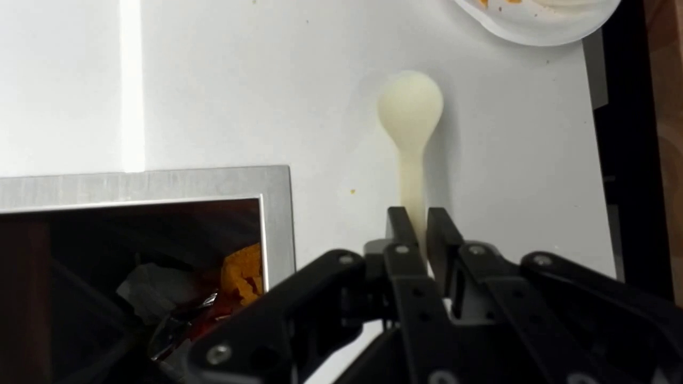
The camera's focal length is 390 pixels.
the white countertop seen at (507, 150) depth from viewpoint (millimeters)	250
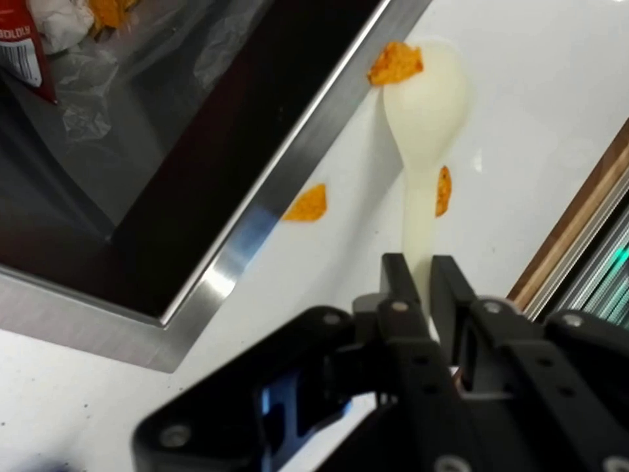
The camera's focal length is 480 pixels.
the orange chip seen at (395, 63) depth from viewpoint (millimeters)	191
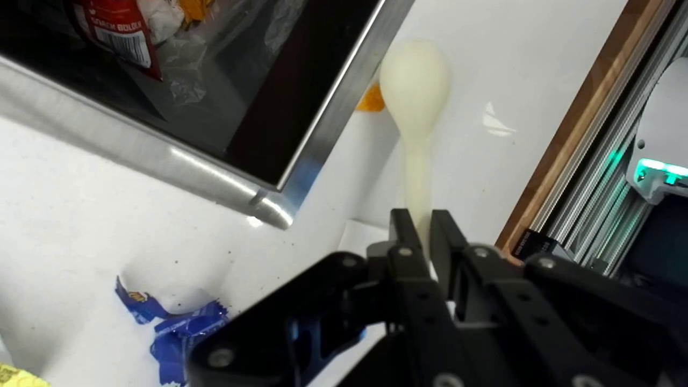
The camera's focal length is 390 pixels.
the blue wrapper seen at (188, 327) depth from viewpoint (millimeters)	185
